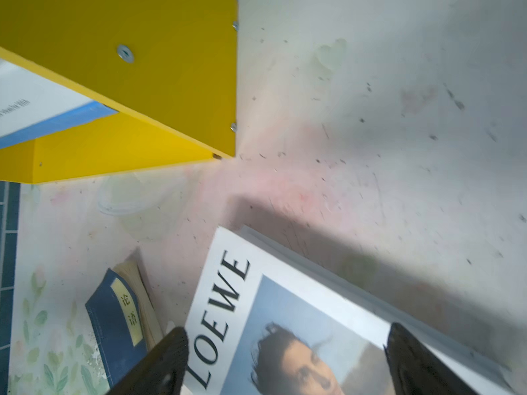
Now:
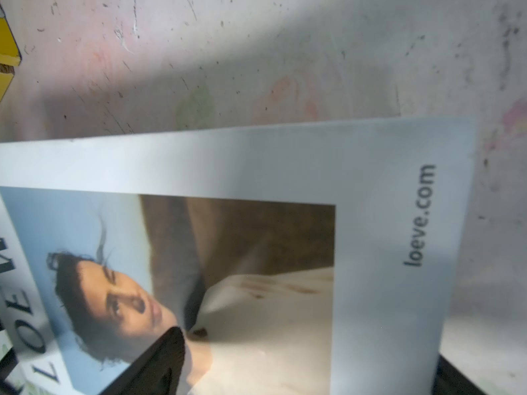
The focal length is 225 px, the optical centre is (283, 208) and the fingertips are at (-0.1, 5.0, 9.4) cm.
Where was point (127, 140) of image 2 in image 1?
[377, 320]
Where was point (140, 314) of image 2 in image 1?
[322, 389]
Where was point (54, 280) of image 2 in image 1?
[263, 336]
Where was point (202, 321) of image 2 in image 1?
out of view
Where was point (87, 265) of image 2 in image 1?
[300, 344]
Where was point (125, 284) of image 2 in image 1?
[323, 369]
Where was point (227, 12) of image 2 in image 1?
[405, 235]
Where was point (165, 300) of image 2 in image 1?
[348, 392]
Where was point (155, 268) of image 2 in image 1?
[352, 375]
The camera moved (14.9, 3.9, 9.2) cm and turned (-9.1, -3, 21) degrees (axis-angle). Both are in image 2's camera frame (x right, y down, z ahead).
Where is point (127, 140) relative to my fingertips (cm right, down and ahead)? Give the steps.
Match in image 1: (377, 320)
Lens distortion: small
With the camera's turn undone = (377, 320) rotated by (9.1, 3, -21) degrees = (413, 240)
Disparity in x = 413 - 127 = 286 px
Pixels from centre = 413 - 283 = 130 px
Depth = (focal length · move right - pixels from centre · move ahead) / disparity = (225 · 14.9 - 130 · 9.2) / 286 = (3352.5 - 1196) / 286 = 2156.5 / 286 = 7.5 cm
Right of the camera ≈ -5.3 cm
Down from the camera ≈ -2.1 cm
From the fingertips = (right, down, depth) - fingertips = (-5.3, -2.1, 7.5) - (-0.1, 5.0, 9.4) = (-5.2, -7.1, -1.9) cm
Between the fingers? no
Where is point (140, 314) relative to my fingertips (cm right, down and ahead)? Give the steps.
Match in image 1: (322, 389)
Lens distortion: small
With the camera's turn undone = (322, 389) rotated by (9.1, 3, -21) degrees = (381, 315)
Disparity in x = 381 - 140 = 241 px
Pixels from centre = 381 - 283 = 98 px
Depth = (focal length · move right - pixels from centre · move ahead) / disparity = (225 · 14.9 - 98 · 9.2) / 241 = (3352.5 - 901.6) / 241 = 2450.9 / 241 = 10.2 cm
Right of the camera ≈ -6.6 cm
Down from the camera ≈ 4.5 cm
From the fingertips = (right, down, depth) - fingertips = (-6.6, 4.5, 10.2) - (-0.1, 5.0, 9.4) = (-6.5, -0.5, 0.8) cm
Between the fingers? no
